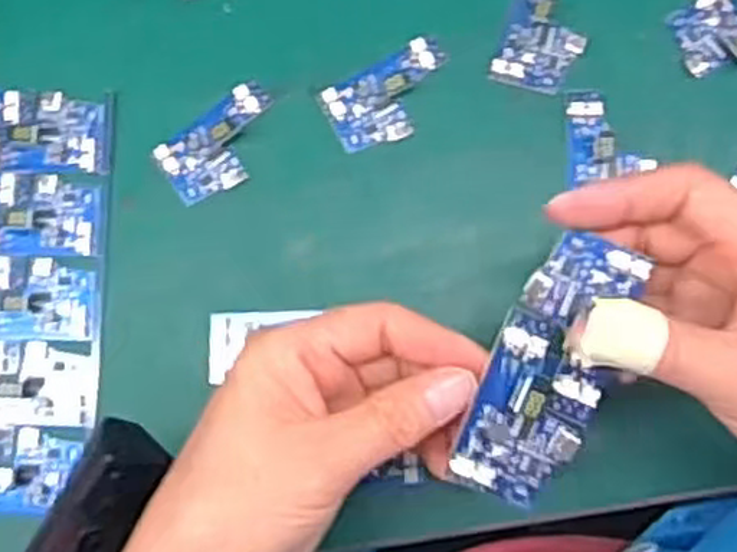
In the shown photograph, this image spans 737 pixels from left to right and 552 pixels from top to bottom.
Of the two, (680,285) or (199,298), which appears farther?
(199,298)

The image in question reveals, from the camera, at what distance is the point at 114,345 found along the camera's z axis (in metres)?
0.440

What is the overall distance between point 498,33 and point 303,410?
0.211 metres

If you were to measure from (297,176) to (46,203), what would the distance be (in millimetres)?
115

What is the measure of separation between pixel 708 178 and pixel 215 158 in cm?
22.4

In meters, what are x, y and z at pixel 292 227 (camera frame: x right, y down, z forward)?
(-0.034, -0.022, 0.444)

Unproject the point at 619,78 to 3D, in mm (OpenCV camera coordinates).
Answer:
(111, -87, 434)

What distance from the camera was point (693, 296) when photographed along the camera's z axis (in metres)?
0.341

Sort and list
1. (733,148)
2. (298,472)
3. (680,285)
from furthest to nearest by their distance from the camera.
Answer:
(733,148)
(680,285)
(298,472)

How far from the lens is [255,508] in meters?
0.301

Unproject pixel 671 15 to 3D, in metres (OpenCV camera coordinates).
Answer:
(0.135, -0.116, 0.438)

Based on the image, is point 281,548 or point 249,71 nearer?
point 281,548

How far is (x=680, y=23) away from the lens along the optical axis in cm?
43.6

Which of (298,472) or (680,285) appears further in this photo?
(680,285)

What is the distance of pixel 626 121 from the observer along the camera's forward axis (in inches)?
16.99

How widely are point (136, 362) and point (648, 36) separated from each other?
0.271 meters

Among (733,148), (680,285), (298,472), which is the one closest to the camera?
(298,472)

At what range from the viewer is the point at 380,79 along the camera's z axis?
0.443 metres

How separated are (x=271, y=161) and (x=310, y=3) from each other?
0.076 metres

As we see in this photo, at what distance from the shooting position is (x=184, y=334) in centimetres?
44.1

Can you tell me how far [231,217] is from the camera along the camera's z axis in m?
0.446

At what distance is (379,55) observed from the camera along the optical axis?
444mm

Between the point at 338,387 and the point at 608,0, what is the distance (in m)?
0.228
